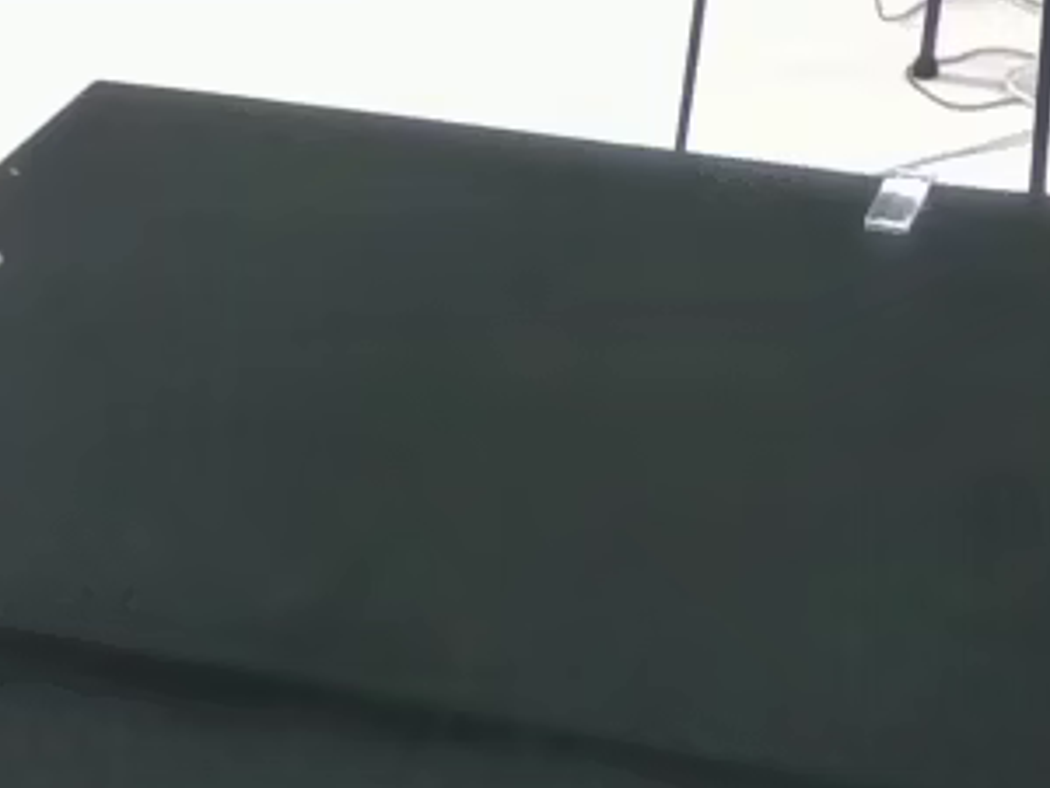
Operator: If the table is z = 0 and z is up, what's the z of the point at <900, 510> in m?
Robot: 0.000 metres
